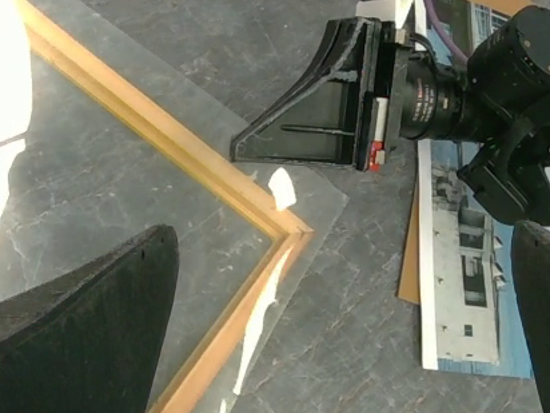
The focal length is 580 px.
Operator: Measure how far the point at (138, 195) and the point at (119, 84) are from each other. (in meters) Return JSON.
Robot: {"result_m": 0.088}
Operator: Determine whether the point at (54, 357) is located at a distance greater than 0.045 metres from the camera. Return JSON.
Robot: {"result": true}
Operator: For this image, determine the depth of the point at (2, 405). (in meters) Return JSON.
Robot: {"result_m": 0.081}
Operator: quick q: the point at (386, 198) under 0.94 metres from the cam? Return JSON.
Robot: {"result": true}
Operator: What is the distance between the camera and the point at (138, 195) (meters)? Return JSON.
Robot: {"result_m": 0.432}
